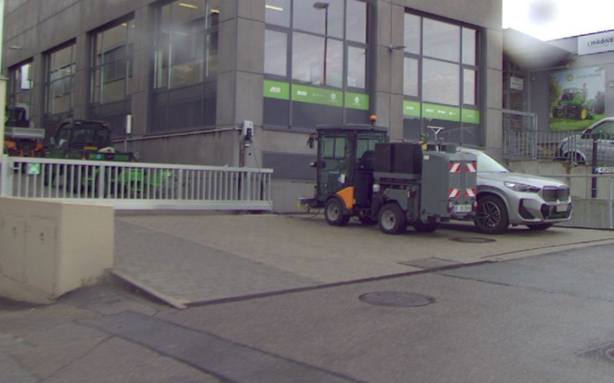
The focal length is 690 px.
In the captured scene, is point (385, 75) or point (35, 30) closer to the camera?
point (385, 75)

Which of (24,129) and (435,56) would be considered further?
(24,129)

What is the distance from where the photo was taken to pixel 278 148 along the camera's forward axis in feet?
52.7

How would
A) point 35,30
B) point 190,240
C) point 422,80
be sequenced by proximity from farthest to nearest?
1. point 35,30
2. point 422,80
3. point 190,240

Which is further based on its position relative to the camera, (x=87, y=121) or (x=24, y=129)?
(x=24, y=129)

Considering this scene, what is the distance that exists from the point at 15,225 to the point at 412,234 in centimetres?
653

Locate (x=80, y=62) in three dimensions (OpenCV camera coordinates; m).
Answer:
(-7.62, -4.17, 22.56)

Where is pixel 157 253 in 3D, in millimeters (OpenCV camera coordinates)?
(-2063, 817, 9428)

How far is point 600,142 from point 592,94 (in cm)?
999

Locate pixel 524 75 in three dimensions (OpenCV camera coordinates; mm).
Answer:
(9908, -5108, 32037)

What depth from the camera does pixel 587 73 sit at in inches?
1187

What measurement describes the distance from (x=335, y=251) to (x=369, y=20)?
9775 mm

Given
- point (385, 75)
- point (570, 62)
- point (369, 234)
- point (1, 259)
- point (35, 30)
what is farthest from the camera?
point (570, 62)

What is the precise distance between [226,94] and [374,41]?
4.81 meters

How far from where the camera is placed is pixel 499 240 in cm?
1176

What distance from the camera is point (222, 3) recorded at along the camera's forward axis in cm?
1578

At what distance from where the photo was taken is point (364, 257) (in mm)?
9851

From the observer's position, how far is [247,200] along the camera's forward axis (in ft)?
50.0

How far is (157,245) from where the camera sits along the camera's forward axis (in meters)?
10.0

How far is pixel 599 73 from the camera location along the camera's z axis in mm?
29729

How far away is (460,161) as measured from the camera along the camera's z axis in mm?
11952

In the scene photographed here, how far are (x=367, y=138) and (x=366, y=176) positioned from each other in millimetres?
724

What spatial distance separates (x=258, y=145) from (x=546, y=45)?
18520 millimetres
